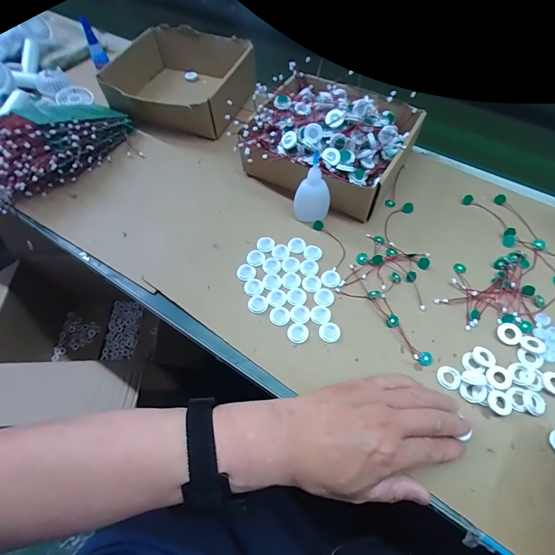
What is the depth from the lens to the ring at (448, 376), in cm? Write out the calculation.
Edge pixels: (436, 378), (461, 378)
Real size parallel to the image plane ~ 2.5 cm
Size in the image = 461 - 436 = 25 px
Focal length ~ 350 px
Distance = focal length * real size / size in the image = 350 * 2.5 / 25 = 35.0 cm
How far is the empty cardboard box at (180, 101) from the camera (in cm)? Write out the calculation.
Edge pixels: (98, 70), (242, 108)
Real size parallel to the image plane ~ 26.2 cm
Size in the image = sqrt((242 - 98)**2 + (108 - 70)**2) = 149 px
Distance = focal length * real size / size in the image = 350 * 26.2 / 149 = 61.5 cm
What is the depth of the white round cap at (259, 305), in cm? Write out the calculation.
Edge pixels: (247, 304), (268, 304)
Real size parallel to the image plane ~ 2.5 cm
Size in the image = 268 - 247 = 21 px
Distance = focal length * real size / size in the image = 350 * 2.5 / 21 = 41.7 cm
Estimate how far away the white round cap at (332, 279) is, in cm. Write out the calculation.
Edge pixels: (320, 279), (341, 279)
Real size parallel to the image plane ~ 2.5 cm
Size in the image = 341 - 320 = 21 px
Distance = focal length * real size / size in the image = 350 * 2.5 / 21 = 41.7 cm
